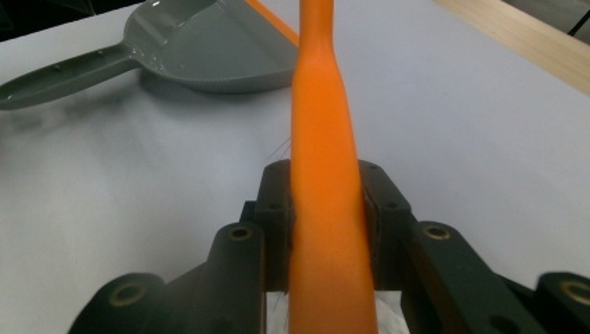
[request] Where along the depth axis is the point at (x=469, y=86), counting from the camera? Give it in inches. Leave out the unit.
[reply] 10
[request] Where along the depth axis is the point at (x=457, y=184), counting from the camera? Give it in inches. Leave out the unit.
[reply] 8
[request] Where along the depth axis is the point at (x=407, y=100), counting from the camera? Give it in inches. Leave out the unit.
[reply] 10
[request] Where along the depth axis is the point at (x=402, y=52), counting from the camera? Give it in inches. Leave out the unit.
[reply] 11
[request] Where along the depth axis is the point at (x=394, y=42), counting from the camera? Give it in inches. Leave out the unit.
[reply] 12
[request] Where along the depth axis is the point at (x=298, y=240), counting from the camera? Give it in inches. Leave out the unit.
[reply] 3
